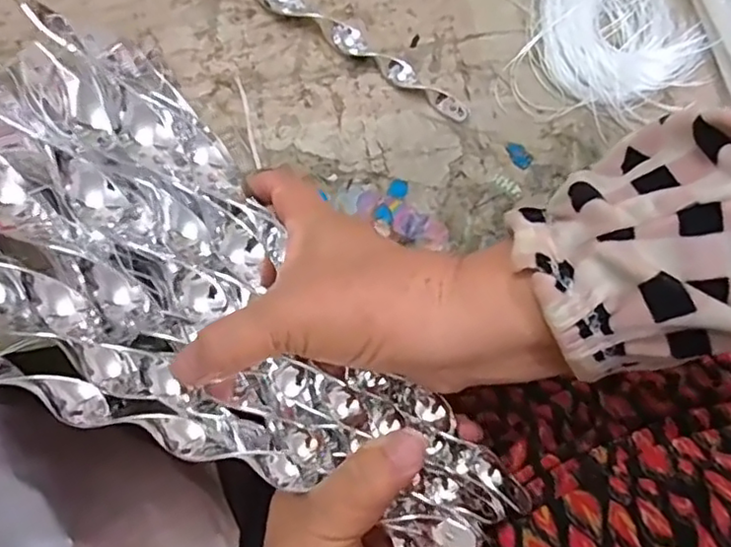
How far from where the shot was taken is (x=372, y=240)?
0.24 m

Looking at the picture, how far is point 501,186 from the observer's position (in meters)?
0.33

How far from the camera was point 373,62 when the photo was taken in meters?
0.35

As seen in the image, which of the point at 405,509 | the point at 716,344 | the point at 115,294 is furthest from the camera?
the point at 115,294

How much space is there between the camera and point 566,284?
199mm

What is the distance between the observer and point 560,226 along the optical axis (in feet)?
0.68

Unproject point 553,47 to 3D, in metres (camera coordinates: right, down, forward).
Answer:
(0.108, -0.130, 0.348)

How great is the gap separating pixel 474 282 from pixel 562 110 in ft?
0.57

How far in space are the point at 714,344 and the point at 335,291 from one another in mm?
125

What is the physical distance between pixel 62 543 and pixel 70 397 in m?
0.37

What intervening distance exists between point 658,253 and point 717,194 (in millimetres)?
24

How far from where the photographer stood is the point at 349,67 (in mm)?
348

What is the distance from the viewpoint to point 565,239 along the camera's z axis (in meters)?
0.20

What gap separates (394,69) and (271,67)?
70mm

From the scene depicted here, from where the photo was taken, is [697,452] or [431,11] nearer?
[697,452]

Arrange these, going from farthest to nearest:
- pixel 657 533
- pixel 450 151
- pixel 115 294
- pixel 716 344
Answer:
pixel 450 151 → pixel 115 294 → pixel 657 533 → pixel 716 344

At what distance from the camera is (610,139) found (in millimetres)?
341

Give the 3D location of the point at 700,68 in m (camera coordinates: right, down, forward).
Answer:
(0.195, -0.120, 0.354)

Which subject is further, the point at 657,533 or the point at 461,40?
the point at 461,40

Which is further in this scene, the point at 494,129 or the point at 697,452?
the point at 494,129

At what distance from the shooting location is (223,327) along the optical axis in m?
0.23

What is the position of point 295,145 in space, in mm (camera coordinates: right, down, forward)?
(-39, -72, 337)

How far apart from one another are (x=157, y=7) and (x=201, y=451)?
0.840 ft
